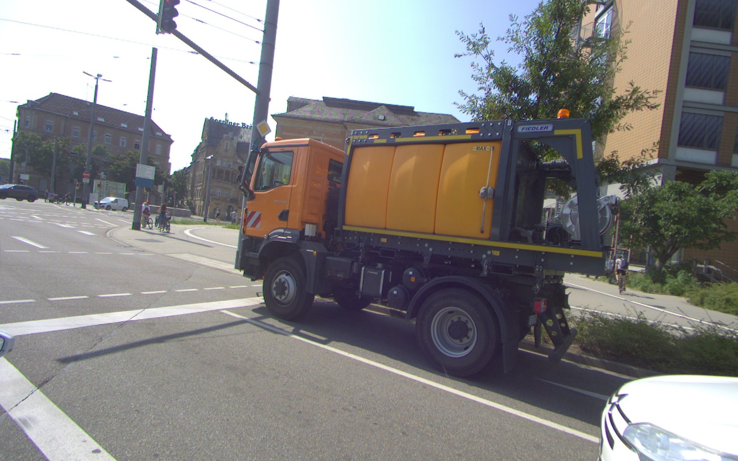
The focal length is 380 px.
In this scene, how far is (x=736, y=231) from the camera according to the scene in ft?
72.6

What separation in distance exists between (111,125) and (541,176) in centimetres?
9310

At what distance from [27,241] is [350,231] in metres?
12.7

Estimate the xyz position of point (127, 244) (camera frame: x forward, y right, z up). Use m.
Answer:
(15.64, -10.03, -0.13)

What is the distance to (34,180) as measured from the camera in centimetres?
7016

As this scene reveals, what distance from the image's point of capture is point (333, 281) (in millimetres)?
6481

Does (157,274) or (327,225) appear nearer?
(327,225)

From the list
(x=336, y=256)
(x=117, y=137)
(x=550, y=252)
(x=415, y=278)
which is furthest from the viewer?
(x=117, y=137)

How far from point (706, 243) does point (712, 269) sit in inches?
81.2

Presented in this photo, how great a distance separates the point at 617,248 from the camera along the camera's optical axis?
4.17 meters

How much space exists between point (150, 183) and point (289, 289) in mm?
20719

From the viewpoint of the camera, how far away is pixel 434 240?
495 centimetres

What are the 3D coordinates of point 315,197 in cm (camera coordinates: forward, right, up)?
(652, -94, 72)

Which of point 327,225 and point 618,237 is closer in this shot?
point 618,237

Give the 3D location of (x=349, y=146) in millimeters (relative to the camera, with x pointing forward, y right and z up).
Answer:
(5755, -314, 1371)

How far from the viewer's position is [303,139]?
21.2 ft

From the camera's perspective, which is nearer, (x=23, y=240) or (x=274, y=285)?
(x=274, y=285)

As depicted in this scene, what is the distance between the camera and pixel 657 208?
70.2 feet

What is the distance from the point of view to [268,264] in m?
7.31

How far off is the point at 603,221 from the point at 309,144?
4.42 meters

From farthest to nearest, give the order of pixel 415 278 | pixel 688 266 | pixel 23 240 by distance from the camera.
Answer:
pixel 688 266 > pixel 23 240 > pixel 415 278

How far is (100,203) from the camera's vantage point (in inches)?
1978

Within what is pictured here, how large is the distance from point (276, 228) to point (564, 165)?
15.5 ft
